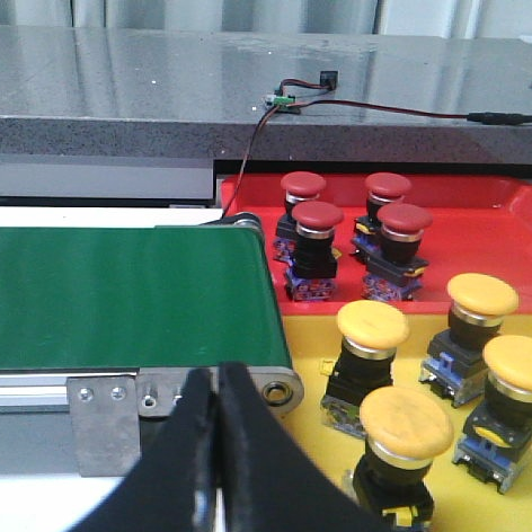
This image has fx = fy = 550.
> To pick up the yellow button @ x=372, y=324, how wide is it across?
3.6 cm.
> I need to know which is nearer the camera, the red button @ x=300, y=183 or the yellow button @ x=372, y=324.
The yellow button.
